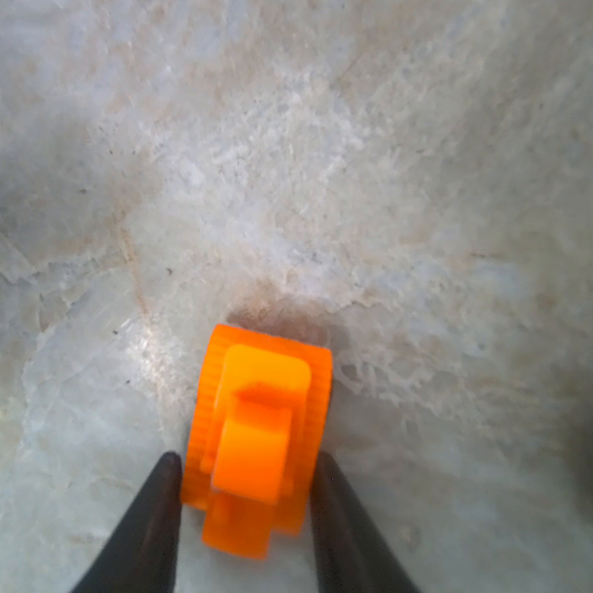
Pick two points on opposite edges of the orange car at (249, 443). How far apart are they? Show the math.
True size ≈ 2.7 cm
Opposite edges: (191, 431), (316, 458)
Size in the image = sqrt((316 - 191)^2 + (458 - 431)^2) = 128 px
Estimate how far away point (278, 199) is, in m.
0.097
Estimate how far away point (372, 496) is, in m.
0.095
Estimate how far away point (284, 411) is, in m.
0.073
